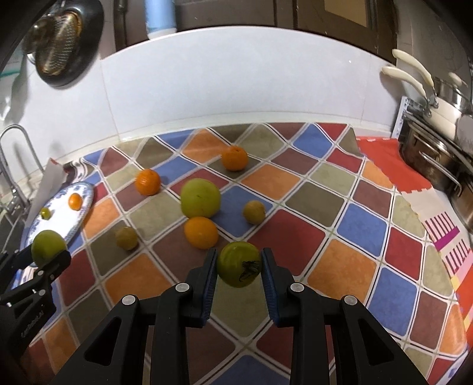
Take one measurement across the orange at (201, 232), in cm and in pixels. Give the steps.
True size ≈ 3.4 cm
Opposite edges: (186, 239), (216, 226)
Apparent size = sqrt((216 - 186)^2 + (239 - 226)^2) = 33 px
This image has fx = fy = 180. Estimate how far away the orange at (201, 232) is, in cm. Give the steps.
Depth = focal length * true size / apparent size = 180 * 3.4 / 33 = 18.5 cm
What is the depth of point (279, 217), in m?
0.221
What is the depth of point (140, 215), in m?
0.231
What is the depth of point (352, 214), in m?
0.216
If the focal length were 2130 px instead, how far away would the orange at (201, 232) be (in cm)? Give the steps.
Depth = focal length * true size / apparent size = 2130 * 3.4 / 33 = 219.5 cm
